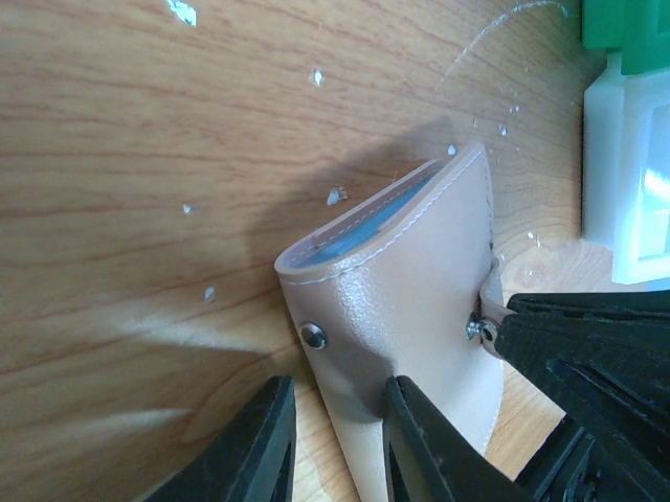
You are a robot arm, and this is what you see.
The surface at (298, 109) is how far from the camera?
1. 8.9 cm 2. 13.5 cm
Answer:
1
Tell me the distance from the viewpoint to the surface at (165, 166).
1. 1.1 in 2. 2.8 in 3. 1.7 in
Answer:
2
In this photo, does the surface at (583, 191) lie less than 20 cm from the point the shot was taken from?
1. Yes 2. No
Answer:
2
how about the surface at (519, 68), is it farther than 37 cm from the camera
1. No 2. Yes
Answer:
1
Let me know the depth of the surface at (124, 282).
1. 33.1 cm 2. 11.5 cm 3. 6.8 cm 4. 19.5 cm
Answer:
3
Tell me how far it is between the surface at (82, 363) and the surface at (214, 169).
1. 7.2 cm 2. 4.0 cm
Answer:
2
